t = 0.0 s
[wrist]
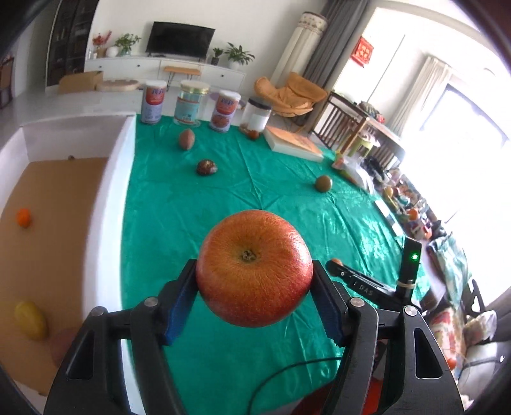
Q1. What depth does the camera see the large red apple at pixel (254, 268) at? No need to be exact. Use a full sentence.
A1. The estimated depth of the large red apple at pixel (254, 268) from the camera is 3 inches.

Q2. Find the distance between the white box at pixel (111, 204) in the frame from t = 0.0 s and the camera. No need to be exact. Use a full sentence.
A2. Measured from the camera, the white box at pixel (111, 204) in the frame from t = 0.0 s is 8 inches away.

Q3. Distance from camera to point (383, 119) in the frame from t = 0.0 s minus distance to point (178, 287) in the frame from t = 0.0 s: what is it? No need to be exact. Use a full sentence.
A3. Behind point (178, 287) in the frame from t = 0.0 s, at a greater camera distance, sits point (383, 119) in the frame from t = 0.0 s, by 88 inches.

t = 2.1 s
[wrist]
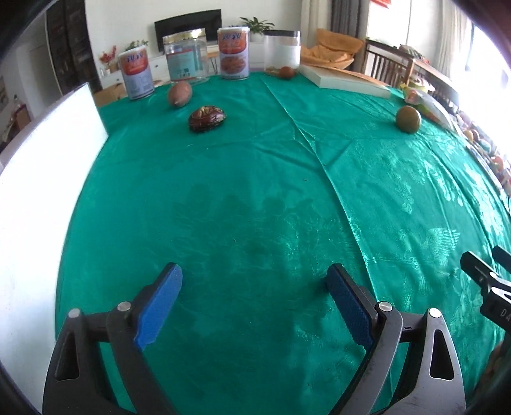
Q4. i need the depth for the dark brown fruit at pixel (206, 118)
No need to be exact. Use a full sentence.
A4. The picture puts the dark brown fruit at pixel (206, 118) at a depth of 8 inches.

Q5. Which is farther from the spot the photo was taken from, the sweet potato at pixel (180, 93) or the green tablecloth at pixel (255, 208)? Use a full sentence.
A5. Measured from the camera, the farther of the sweet potato at pixel (180, 93) and the green tablecloth at pixel (255, 208) is the sweet potato.

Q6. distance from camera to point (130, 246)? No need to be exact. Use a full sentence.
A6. From where the picture was taken, point (130, 246) is about 5 inches away.

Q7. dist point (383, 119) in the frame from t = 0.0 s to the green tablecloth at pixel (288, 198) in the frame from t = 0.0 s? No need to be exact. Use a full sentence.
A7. The distance of point (383, 119) in the frame from t = 0.0 s from the green tablecloth at pixel (288, 198) in the frame from t = 0.0 s is about 119 inches.

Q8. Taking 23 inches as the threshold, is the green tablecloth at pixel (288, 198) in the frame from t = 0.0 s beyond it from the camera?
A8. No.

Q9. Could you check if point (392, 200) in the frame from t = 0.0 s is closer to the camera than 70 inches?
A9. Yes.

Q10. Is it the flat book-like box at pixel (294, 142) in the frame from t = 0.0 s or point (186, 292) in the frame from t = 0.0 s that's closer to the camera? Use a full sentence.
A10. Of the two, the flat book-like box at pixel (294, 142) in the frame from t = 0.0 s and point (186, 292) in the frame from t = 0.0 s, the one nearest the camera is point (186, 292) in the frame from t = 0.0 s.

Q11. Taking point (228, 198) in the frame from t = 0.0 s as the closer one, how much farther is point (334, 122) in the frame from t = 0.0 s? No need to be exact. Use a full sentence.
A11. Point (334, 122) in the frame from t = 0.0 s sits deeper in the scene than point (228, 198) in the frame from t = 0.0 s, by 69 inches.

